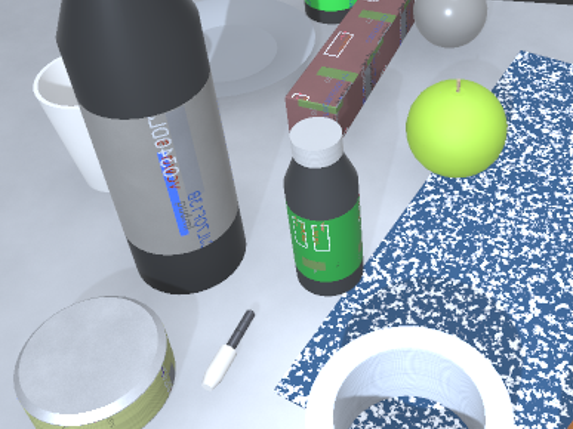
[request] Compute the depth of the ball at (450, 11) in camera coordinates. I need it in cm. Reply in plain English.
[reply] The ball at (450, 11) lies at roughly 64.5 centimetres from the camera.
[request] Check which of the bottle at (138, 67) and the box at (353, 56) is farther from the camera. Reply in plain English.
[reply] Between the bottle at (138, 67) and the box at (353, 56), the one lying at greater depth is the box.
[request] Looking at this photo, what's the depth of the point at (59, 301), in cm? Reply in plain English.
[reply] Seen from the camera, the point at (59, 301) lies at a depth of 53.9 centimetres.
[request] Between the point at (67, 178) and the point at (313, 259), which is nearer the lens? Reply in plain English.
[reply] Comparing how far the point at (313, 259) and the point at (67, 178) are from the camera, the nearer is the point at (313, 259).
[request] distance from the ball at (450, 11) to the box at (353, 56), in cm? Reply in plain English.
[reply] In the real scene, the ball at (450, 11) and the box at (353, 56) are separated by 9.7 centimetres, point to point.
